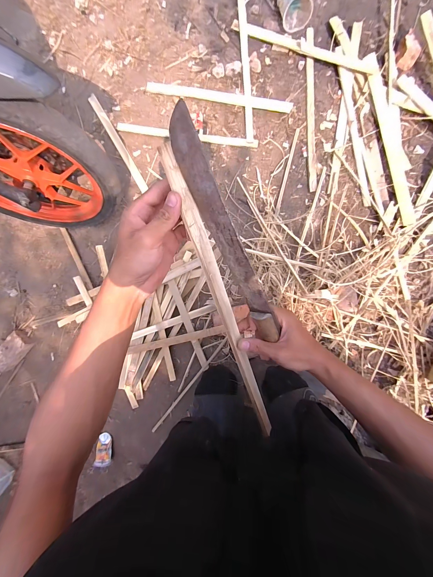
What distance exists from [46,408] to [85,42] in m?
1.284

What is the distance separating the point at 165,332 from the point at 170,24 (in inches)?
44.17

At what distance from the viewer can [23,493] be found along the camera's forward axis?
0.842 ft

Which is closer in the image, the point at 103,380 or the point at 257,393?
the point at 103,380

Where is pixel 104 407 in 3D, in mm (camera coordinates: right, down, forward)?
(-150, 160, 316)

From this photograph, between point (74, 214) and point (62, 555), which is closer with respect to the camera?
point (62, 555)

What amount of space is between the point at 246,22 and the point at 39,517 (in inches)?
51.74

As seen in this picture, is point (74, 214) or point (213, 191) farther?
point (74, 214)

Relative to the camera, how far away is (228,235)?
277 millimetres

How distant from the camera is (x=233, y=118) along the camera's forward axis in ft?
2.695

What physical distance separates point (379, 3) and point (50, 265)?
58.02 inches

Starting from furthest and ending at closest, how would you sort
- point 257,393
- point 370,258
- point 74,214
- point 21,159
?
1. point 74,214
2. point 370,258
3. point 21,159
4. point 257,393

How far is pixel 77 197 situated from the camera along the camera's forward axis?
927 mm

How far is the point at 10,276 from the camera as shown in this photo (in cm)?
96.8

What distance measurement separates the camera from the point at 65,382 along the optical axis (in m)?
0.275

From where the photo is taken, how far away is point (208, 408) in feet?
1.686

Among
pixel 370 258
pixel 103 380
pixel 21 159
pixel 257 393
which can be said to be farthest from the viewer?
pixel 370 258

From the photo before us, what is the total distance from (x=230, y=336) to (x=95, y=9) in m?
1.342

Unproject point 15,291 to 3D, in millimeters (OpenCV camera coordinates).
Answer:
(-820, 13, 962)

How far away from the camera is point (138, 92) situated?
87.0 cm

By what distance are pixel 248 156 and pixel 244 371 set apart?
2.414 feet

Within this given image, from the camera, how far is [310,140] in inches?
30.80

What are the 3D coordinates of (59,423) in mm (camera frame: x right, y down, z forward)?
(-185, 159, 277)
